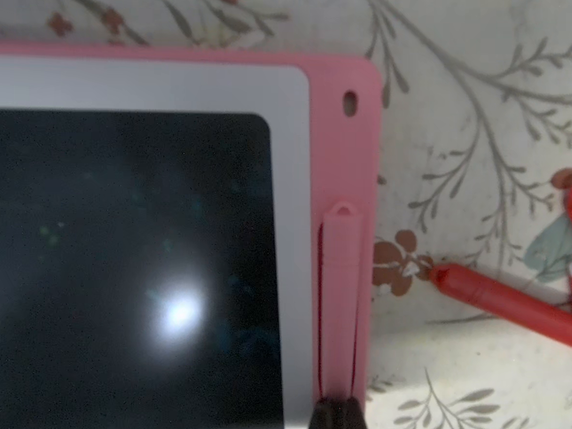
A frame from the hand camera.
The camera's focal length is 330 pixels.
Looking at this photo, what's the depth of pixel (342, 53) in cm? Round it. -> about 7cm
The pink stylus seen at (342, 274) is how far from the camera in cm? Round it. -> about 8cm
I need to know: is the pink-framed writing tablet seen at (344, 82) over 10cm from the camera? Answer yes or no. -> no
